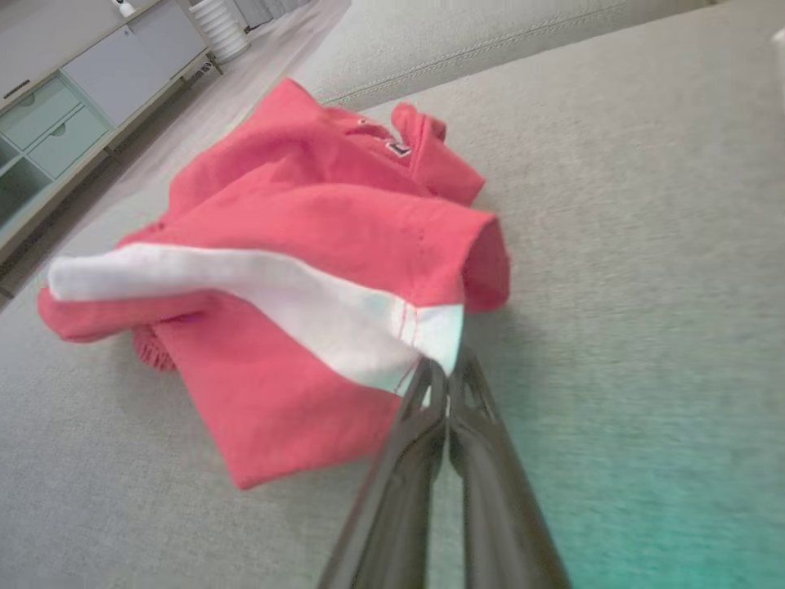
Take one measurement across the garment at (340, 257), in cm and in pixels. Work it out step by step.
Actual size ≈ 12.9 cm
Opposite edges: (184, 379), (463, 162)
Size in the image = √((463 − 184)² + (379 − 162)²) = 353 px
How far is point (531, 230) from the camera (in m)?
0.169
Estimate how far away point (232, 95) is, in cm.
221.2
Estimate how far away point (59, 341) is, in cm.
28.6
